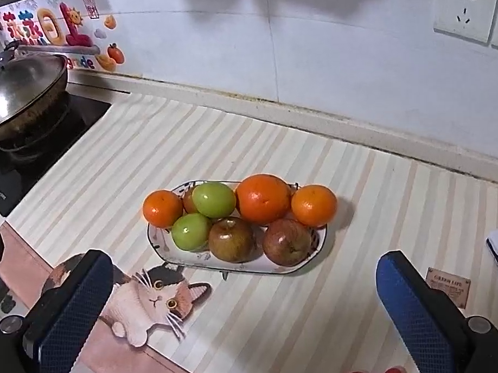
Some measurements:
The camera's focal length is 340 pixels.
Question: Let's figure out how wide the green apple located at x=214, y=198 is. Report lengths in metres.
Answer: 0.061m

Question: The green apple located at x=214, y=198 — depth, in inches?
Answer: 18.3in

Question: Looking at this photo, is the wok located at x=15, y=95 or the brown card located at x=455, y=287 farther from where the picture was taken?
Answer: The wok

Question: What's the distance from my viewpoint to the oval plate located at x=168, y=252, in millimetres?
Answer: 494mm

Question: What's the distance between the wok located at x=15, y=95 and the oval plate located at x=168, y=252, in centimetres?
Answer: 52.2cm

